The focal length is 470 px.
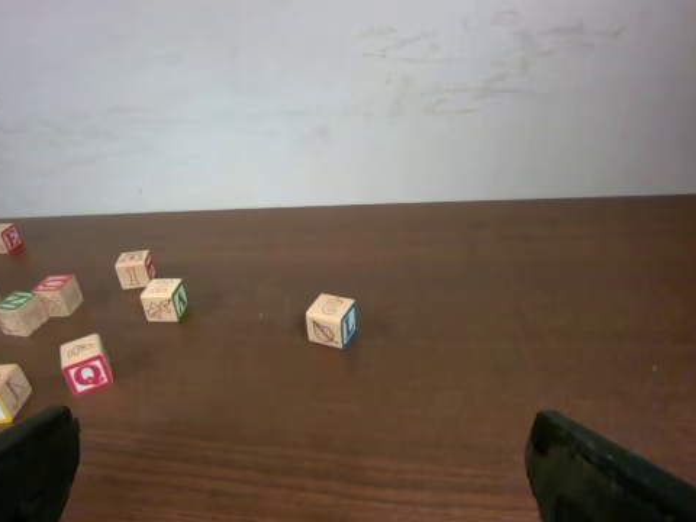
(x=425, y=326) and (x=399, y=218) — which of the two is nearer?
(x=425, y=326)

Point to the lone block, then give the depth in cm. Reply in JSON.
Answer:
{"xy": [334, 319], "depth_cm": 36.5}

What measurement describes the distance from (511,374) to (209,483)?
21.8 cm

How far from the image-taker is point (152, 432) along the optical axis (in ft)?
1.01

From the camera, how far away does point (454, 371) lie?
35.3 cm

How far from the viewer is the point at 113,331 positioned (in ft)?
1.35

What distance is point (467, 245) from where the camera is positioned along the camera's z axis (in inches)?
20.41

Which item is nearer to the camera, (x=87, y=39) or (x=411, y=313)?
(x=411, y=313)

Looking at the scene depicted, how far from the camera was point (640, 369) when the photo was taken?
34.8 cm

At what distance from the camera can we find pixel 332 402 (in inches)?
13.00

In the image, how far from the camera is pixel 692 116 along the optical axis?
557 millimetres

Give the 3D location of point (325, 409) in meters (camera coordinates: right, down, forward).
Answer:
(-0.016, 0.102, 0.324)

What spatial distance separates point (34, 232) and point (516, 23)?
0.66 metres

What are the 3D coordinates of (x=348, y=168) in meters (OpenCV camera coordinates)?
(0.000, -0.119, 0.610)

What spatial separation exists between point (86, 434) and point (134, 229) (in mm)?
352

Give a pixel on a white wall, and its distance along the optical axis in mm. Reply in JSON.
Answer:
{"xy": [305, 87], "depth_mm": 559}

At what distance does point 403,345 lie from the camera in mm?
379

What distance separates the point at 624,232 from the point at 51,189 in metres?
0.74

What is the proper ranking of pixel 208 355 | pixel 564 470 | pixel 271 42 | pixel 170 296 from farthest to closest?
pixel 271 42 → pixel 170 296 → pixel 208 355 → pixel 564 470
